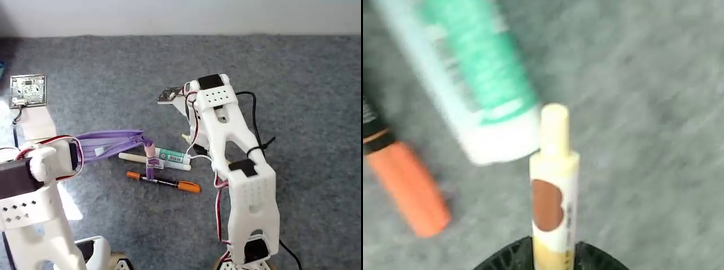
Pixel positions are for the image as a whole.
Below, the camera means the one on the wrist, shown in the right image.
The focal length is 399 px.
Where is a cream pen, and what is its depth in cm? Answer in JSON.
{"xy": [553, 196], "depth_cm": 10.1}
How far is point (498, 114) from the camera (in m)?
0.116
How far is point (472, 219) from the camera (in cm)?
16.6
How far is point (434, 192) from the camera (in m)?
0.155
